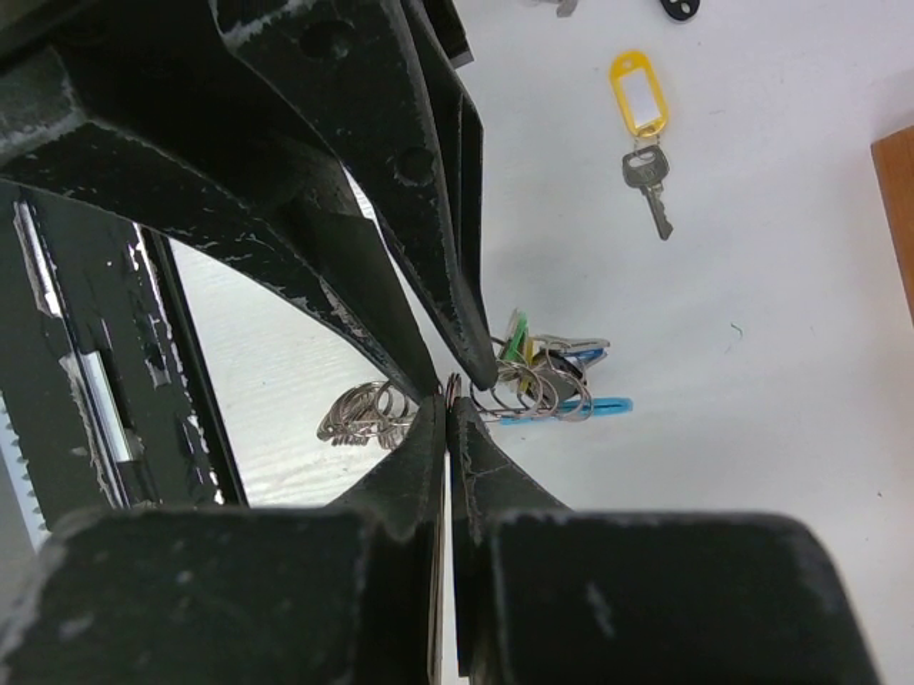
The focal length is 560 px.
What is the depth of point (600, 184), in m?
0.32
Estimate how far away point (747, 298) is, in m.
0.31
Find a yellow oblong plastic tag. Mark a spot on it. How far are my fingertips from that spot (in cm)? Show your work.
Where the fingertips would meet: at (449, 407), depth: about 14.9 cm
Yellow oblong plastic tag: at (636, 86), depth: about 30.7 cm
Ahead = object depth - fingertip depth = 30.7 - 14.9 = 15.8 cm
Right of the fingertips: about 10.1 cm
Down from the fingertips: about -16.0 cm
Total distance = sqrt(ahead^2 + right^2 + down^2) = sqrt(15.8^2 + 10.1^2 + (-16.0)^2) = 24.7 cm
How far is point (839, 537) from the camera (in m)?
0.32
